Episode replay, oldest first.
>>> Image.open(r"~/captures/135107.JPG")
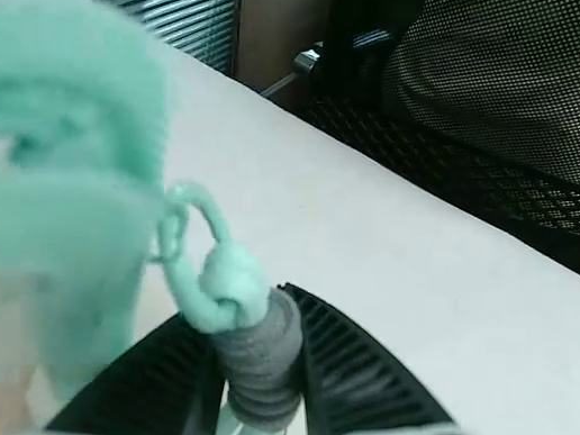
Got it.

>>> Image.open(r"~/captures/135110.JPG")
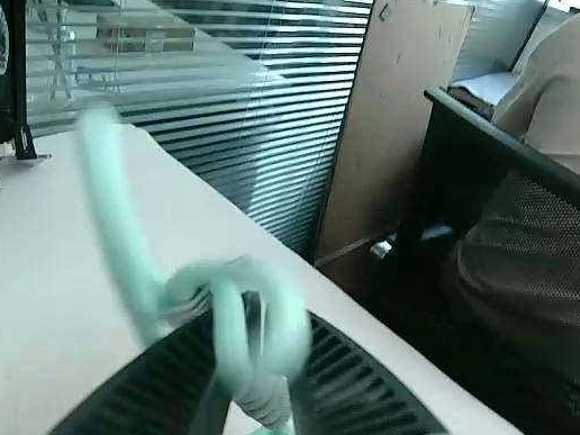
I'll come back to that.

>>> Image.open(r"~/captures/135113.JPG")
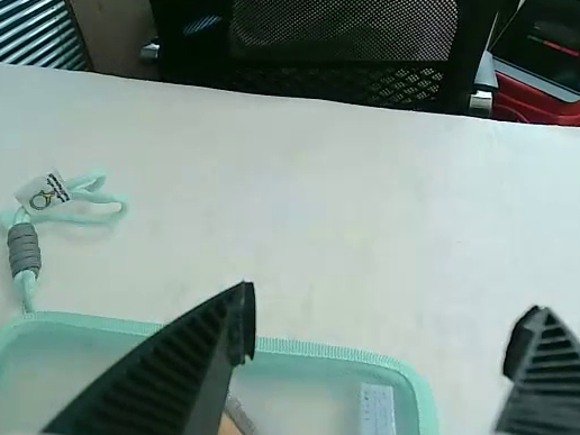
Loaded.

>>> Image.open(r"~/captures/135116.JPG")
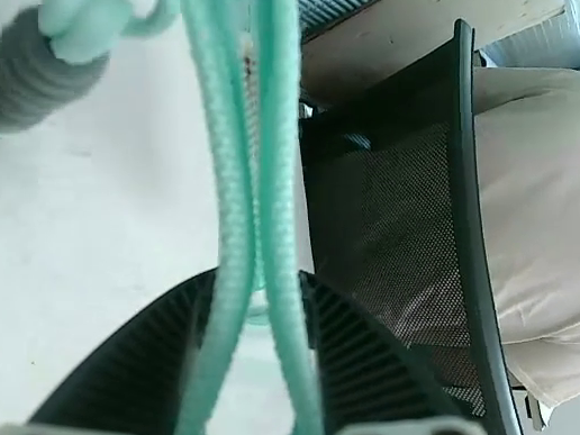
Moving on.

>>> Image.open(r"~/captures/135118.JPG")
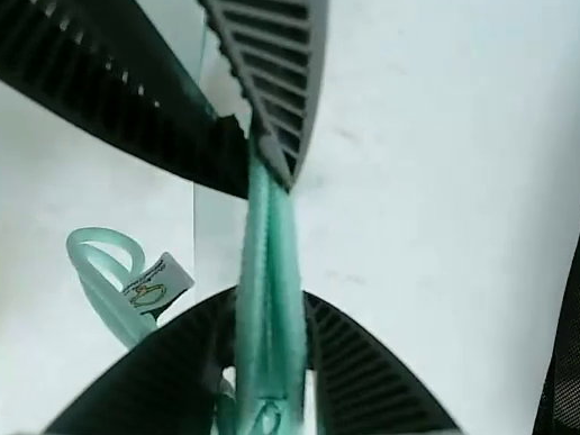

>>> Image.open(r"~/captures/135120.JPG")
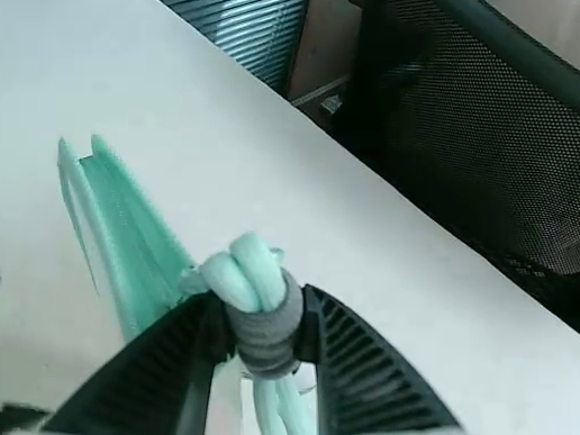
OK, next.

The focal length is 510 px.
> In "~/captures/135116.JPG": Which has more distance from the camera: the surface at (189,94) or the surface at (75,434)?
Seen from the camera, of the surface at (75,434) and the surface at (189,94) the further one is the surface at (189,94).
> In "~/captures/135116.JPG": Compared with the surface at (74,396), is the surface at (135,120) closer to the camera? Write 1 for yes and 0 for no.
0
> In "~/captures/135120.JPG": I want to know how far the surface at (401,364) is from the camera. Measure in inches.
Measured from the camera, the surface at (401,364) is 4.0 in away.
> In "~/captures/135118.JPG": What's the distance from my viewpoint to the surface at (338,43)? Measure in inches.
The distance between the lens and the surface at (338,43) is 13.9 in.
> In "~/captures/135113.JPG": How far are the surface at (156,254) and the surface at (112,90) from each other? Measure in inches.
In the real scene, the surface at (156,254) and the surface at (112,90) are separated by 8.9 in, point to point.
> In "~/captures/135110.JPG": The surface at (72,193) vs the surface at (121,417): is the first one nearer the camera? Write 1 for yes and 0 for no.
0
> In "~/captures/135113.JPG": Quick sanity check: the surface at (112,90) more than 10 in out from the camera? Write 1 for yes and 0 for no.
1
